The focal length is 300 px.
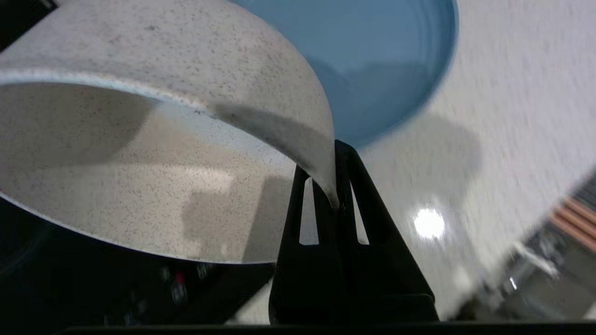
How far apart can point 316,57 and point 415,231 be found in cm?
16.0

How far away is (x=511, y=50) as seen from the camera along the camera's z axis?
0.720ft

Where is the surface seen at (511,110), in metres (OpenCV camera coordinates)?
(0.154, -0.044, 0.216)

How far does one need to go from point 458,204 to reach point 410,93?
89 mm

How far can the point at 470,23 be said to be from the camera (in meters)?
0.229

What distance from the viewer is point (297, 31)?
0.851ft

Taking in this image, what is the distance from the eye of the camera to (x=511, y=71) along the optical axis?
218mm

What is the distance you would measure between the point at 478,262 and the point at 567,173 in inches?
3.37

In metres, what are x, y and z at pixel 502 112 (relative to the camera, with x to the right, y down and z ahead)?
(0.148, -0.043, 0.217)

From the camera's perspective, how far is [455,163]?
222 mm

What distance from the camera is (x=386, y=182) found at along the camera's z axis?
233 mm

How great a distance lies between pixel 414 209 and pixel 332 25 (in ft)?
0.537

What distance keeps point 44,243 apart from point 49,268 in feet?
0.076

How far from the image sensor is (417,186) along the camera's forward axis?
22.7cm

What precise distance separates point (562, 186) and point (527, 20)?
122 millimetres

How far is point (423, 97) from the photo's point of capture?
22.0cm

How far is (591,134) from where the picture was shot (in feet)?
0.674

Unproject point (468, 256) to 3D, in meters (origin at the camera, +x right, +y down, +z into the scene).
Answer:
(0.121, 0.059, 0.213)
